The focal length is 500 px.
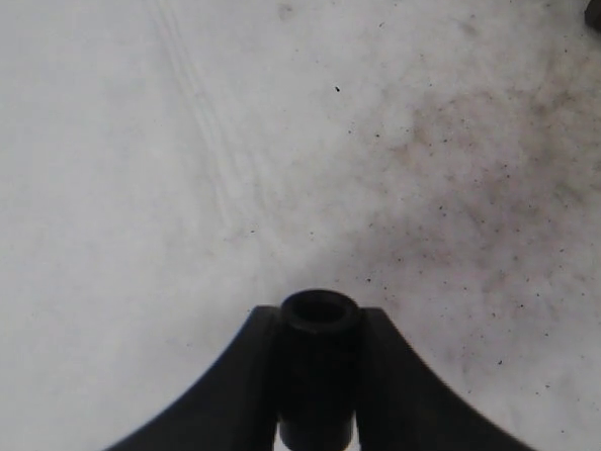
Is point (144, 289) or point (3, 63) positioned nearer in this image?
point (144, 289)

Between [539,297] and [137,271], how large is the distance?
197mm

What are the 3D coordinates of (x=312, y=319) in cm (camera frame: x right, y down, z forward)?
(0.3, 2.1, 11.4)

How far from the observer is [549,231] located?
0.243m

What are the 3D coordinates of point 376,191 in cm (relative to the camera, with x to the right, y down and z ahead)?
(3.9, -1.7, 25.2)

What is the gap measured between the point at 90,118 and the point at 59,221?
5.7 cm

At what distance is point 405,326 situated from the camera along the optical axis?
0.794 feet

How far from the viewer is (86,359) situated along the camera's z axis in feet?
0.825

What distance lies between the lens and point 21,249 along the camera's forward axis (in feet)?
0.859

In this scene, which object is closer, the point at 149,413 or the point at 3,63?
the point at 149,413

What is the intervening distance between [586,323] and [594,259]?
1.19 inches

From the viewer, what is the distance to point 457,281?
24.3 centimetres

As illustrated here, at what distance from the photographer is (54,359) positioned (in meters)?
0.253

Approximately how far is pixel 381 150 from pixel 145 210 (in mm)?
126

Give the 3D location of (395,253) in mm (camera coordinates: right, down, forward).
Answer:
(47, 14, 247)

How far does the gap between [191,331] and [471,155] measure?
165 millimetres

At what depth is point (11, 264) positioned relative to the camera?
261 millimetres

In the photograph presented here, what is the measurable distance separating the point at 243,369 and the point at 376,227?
171 millimetres

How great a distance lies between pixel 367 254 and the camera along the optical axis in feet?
0.813

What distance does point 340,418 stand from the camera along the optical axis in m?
0.114

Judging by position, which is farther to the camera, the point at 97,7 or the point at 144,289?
the point at 97,7
